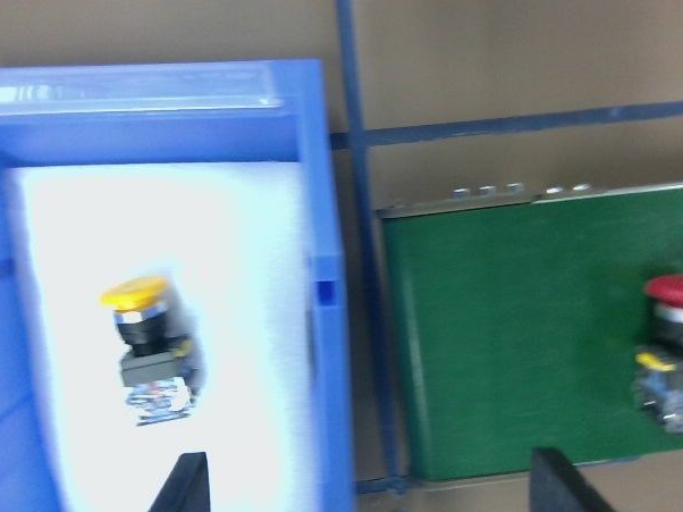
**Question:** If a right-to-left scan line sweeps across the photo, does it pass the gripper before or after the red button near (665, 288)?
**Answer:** after

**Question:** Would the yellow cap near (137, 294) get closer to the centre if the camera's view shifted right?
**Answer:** no

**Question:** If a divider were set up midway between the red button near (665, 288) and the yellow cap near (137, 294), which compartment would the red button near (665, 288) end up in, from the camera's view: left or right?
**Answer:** right

